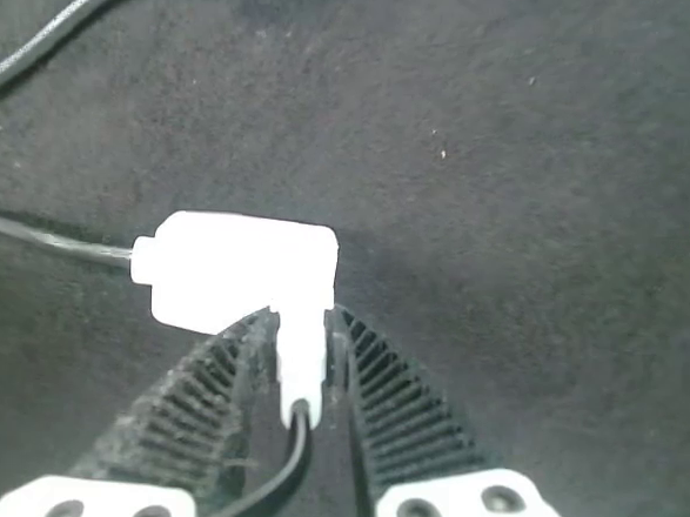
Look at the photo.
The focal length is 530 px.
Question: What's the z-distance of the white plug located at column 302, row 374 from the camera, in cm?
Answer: Maybe 12.1 cm.

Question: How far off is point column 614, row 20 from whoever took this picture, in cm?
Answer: Looks like 13.9 cm.

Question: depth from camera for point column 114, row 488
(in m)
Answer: Depth: 0.075 m.

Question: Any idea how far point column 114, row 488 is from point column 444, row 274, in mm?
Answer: Estimated: 111 mm.

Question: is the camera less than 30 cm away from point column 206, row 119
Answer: yep

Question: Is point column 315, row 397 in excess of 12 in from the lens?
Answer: nope

